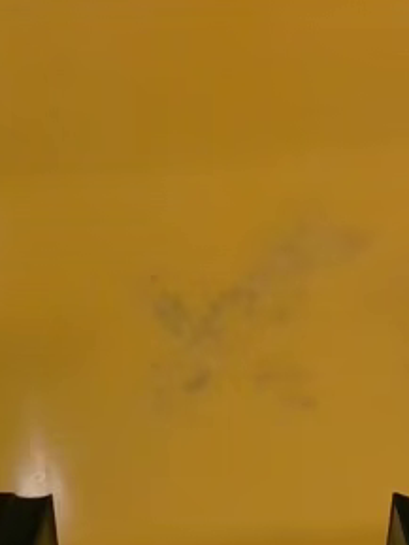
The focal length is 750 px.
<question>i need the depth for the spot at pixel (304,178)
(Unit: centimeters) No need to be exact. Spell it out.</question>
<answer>twenty-four centimetres</answer>
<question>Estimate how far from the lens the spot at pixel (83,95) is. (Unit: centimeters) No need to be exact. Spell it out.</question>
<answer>twenty-three centimetres</answer>
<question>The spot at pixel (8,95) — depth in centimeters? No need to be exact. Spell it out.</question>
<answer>twenty-three centimetres</answer>
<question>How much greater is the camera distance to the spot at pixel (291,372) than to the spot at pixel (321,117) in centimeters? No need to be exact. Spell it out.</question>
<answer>four centimetres</answer>
